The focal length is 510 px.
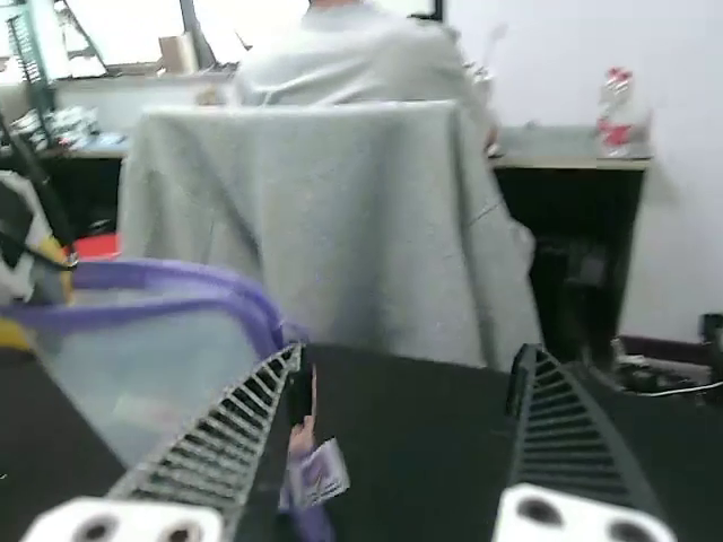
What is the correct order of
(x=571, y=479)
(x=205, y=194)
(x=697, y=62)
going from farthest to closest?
(x=697, y=62)
(x=205, y=194)
(x=571, y=479)

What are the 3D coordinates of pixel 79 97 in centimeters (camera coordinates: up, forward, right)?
(76.3, 234.9, -125.4)

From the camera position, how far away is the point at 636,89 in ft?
4.96

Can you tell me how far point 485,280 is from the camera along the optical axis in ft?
1.95

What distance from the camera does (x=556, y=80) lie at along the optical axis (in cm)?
162.1

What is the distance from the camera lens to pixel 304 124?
60.0 centimetres

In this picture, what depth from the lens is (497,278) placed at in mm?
590

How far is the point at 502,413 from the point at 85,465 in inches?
13.24

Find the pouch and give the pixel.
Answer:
(148,361)

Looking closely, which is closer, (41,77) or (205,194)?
(205,194)

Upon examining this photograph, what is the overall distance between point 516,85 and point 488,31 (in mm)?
194

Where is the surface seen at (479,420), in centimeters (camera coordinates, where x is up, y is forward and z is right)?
(-12.3, 40.5, 9.8)

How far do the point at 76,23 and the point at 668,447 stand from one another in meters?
2.67

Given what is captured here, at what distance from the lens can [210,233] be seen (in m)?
0.72

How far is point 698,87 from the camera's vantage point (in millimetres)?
1429

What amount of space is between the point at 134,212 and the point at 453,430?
53.9 cm

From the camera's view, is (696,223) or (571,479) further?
(696,223)

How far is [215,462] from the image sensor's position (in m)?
0.09
